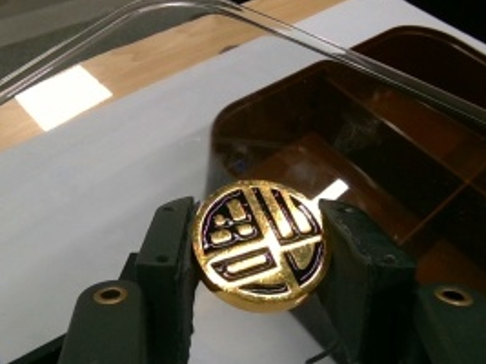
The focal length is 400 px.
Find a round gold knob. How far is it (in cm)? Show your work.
Position in the image: (261, 246)
Opposite edges: (193, 245), (326, 245)
Apparent span = 326 - 193 = 133 px
Real span ~ 2.8 cm
Distance from the camera = focal length * real span / apparent span = 400 * 2.8 / 133 = 8.4 cm
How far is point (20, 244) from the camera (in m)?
0.249
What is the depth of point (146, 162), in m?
0.296
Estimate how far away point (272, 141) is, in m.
0.302
